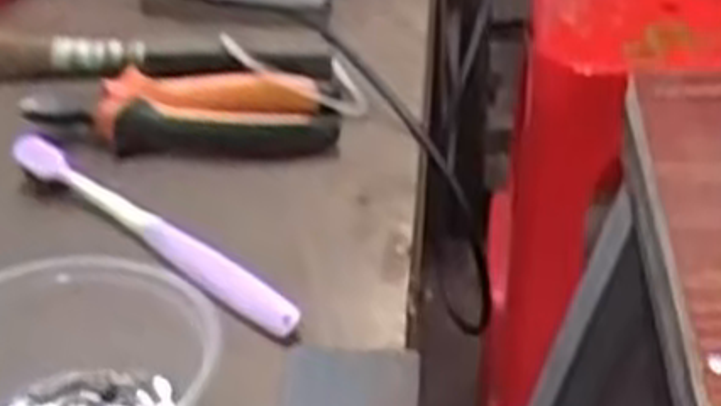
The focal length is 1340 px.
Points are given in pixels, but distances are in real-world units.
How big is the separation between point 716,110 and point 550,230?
0.829 m

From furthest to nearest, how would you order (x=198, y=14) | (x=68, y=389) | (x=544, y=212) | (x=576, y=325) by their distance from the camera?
(x=544, y=212) → (x=576, y=325) → (x=198, y=14) → (x=68, y=389)

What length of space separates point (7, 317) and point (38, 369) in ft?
0.083

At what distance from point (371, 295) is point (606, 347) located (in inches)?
13.40

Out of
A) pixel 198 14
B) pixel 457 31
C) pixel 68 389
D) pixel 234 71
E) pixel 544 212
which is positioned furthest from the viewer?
pixel 457 31

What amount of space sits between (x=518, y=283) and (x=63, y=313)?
112.8 cm

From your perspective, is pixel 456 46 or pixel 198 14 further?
pixel 456 46

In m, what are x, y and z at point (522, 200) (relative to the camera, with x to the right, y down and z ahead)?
(0.185, -0.003, 1.537)

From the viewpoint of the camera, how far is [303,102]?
0.665 metres

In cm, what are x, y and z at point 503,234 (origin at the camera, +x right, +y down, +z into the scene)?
(17.0, 3.7, 159.5)

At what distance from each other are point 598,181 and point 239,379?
41.64 inches

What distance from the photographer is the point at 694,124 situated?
2.384 feet

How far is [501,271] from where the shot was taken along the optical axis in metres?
1.611

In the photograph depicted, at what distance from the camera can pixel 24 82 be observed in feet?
2.309

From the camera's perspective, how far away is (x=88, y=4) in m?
0.811

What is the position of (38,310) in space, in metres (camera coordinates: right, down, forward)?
(-0.127, 0.042, 0.530)

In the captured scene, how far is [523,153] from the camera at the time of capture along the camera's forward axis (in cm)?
148.6

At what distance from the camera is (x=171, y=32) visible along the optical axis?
2.562 feet

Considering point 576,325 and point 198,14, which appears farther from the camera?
point 576,325

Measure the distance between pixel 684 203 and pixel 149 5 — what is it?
332mm

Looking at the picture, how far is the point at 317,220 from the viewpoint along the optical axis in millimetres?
601

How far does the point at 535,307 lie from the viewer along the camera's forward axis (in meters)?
1.633

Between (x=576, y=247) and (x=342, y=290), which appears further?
(x=576, y=247)
